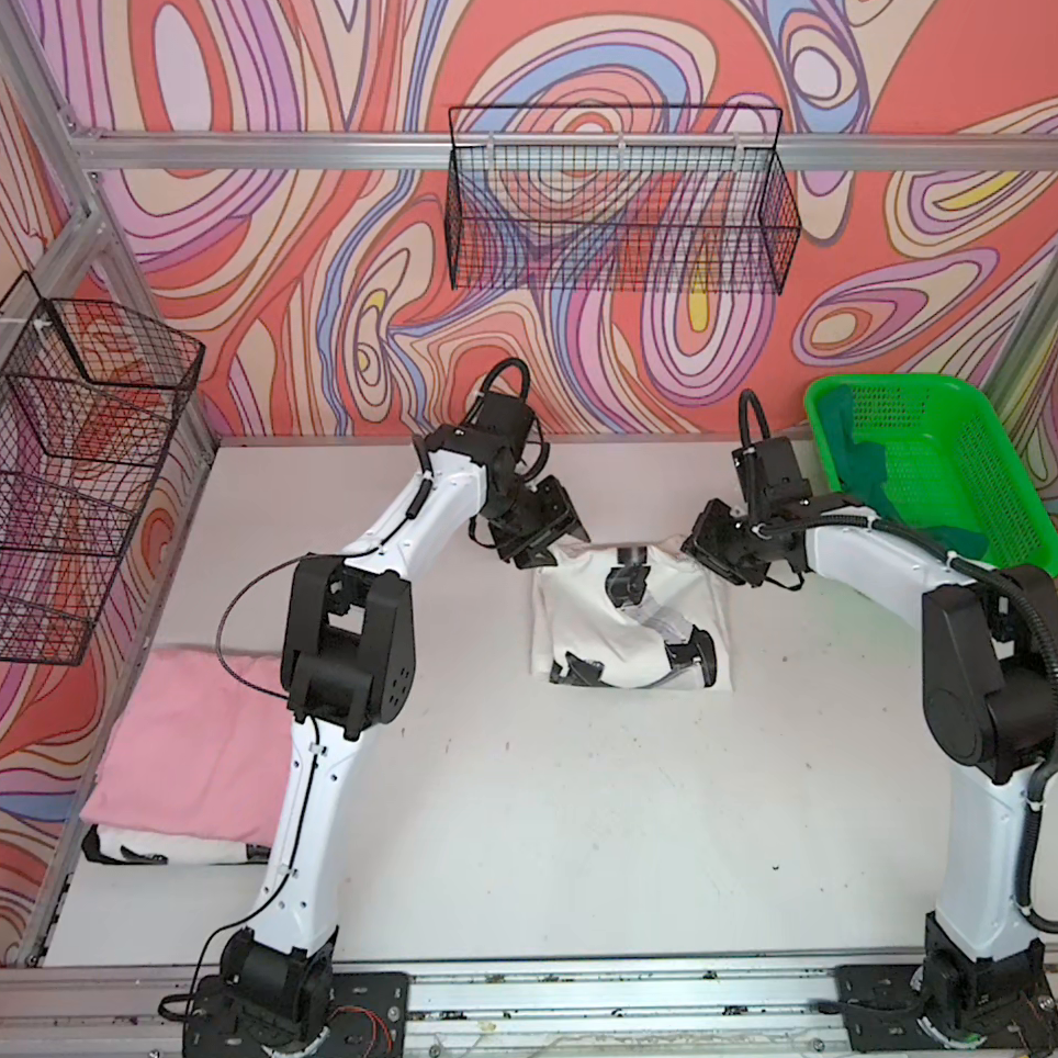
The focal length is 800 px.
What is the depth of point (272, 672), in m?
0.640
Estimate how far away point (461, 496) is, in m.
0.743
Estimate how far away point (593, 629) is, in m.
0.978
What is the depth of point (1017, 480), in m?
1.083
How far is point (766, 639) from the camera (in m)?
1.026
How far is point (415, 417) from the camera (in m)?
1.255
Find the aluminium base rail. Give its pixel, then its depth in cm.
(674, 1024), 74.3 cm
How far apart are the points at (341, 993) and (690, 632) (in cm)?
52.4
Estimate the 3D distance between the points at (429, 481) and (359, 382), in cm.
53.7
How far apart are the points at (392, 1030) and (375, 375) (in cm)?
82.9
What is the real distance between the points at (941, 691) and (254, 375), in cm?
101.3
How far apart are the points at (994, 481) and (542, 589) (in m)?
0.647
